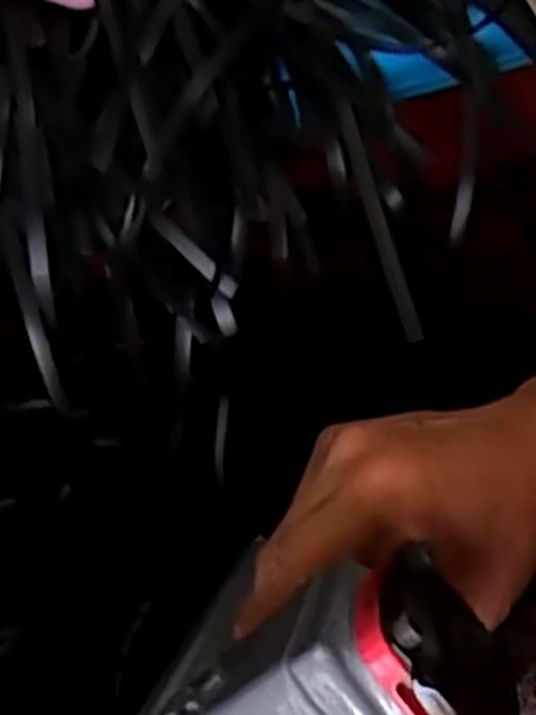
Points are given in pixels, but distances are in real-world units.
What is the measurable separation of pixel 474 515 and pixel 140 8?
1.159 feet

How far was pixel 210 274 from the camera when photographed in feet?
1.603

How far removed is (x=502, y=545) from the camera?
302 millimetres

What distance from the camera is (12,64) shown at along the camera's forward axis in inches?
21.11

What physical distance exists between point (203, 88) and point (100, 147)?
5.7 centimetres

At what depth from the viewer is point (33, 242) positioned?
509 mm

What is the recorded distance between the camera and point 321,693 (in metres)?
0.214

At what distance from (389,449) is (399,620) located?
90 mm

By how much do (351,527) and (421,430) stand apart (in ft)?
0.153

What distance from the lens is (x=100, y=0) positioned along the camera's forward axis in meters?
0.543

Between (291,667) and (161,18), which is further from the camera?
(161,18)

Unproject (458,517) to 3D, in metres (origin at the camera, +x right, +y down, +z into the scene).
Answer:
(0.058, 0.049, 0.294)

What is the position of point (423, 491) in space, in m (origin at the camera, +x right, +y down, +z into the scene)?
(0.047, 0.040, 0.292)

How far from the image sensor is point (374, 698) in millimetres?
213

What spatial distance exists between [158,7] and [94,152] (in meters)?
0.090

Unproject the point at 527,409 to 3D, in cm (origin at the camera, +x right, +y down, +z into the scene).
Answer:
(9.0, 1.8, 33.6)

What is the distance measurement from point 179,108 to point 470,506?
274mm

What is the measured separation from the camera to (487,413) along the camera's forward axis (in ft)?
1.105

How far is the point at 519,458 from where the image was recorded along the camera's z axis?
12.20 inches
